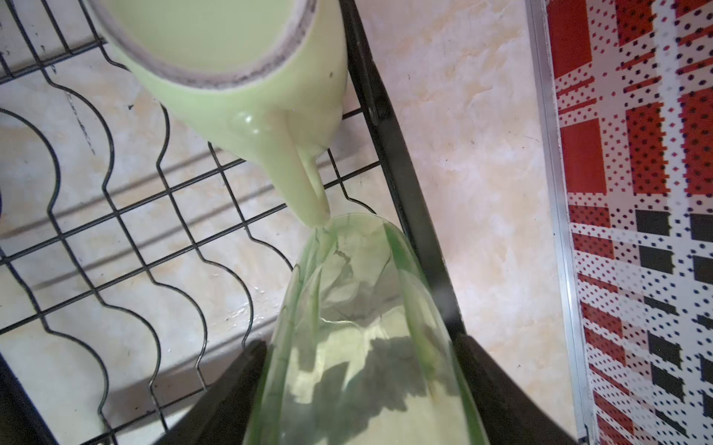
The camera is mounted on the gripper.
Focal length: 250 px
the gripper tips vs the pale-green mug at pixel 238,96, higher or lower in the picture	lower
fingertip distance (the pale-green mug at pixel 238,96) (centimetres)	9.4
